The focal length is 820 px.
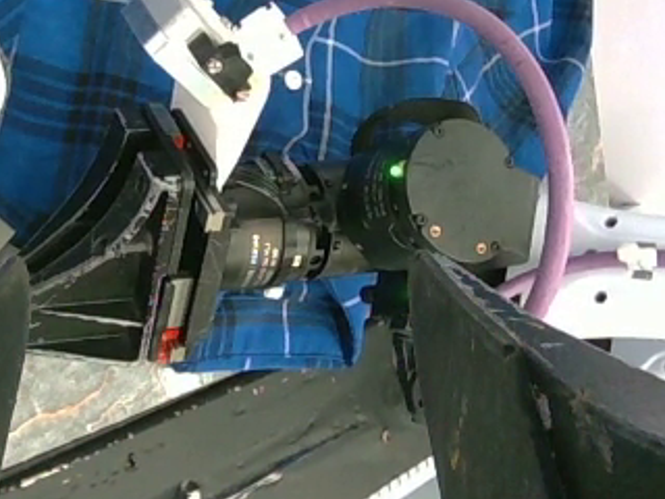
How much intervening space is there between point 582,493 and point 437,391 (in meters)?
0.05

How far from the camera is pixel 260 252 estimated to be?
1.141 ft

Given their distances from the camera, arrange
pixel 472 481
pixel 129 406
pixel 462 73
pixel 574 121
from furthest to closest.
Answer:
pixel 574 121, pixel 462 73, pixel 129 406, pixel 472 481

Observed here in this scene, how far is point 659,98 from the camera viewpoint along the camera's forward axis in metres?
0.82

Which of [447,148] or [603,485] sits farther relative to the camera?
[447,148]

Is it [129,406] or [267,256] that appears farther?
[129,406]

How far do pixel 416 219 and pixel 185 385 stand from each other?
0.706ft

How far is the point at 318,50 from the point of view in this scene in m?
0.53

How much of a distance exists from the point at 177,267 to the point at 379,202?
86mm

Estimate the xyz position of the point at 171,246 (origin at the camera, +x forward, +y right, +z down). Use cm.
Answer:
(32.2, -6.5, -0.1)

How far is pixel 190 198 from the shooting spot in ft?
1.01

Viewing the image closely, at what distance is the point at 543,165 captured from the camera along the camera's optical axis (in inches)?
26.76

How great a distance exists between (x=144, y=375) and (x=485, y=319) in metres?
0.36

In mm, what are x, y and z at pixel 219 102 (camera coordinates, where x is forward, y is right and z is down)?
(296, -42, -54)

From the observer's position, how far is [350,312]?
51.8 centimetres

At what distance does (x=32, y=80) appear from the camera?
38.5 centimetres

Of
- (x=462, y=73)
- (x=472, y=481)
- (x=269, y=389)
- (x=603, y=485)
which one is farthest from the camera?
(x=462, y=73)

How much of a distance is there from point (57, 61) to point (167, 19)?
13.7 cm

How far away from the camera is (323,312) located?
529 mm

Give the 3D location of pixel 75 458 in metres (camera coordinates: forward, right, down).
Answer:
(0.418, -0.133, 0.108)

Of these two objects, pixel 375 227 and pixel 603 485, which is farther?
pixel 375 227

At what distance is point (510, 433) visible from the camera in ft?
0.34

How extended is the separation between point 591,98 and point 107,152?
602 millimetres
